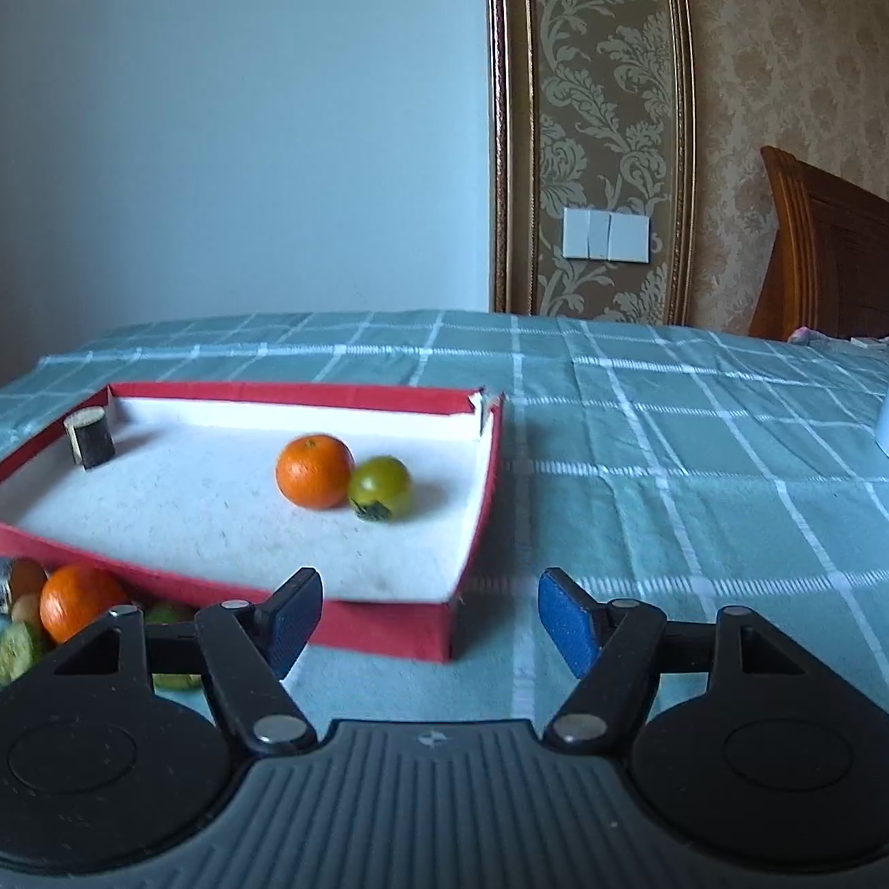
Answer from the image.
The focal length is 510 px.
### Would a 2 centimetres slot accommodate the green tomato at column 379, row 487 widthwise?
No

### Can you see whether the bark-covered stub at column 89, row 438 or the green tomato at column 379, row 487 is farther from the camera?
The bark-covered stub

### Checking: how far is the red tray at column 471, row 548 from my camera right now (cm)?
20.2 centimetres

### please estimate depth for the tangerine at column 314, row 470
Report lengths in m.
0.258 metres

